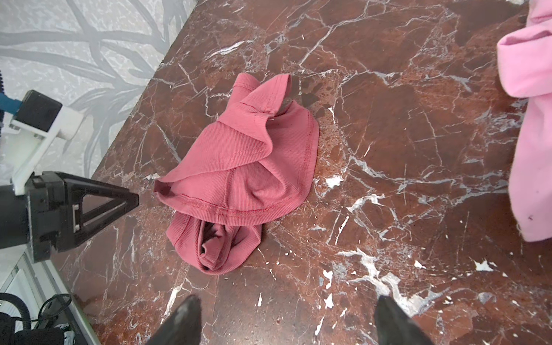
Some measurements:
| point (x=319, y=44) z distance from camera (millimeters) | 400 |
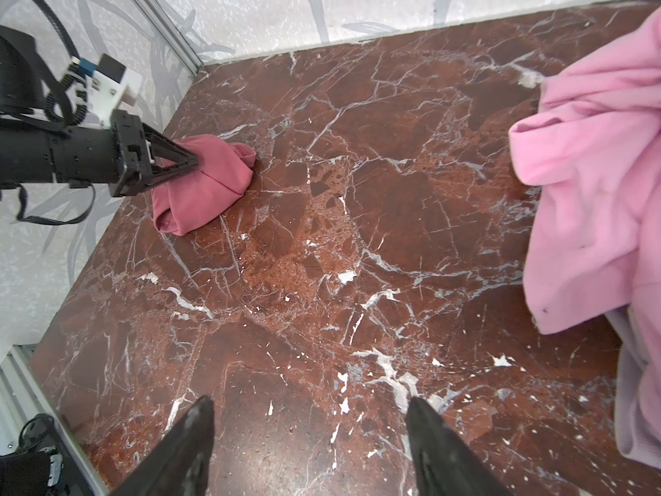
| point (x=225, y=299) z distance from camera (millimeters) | 372 |
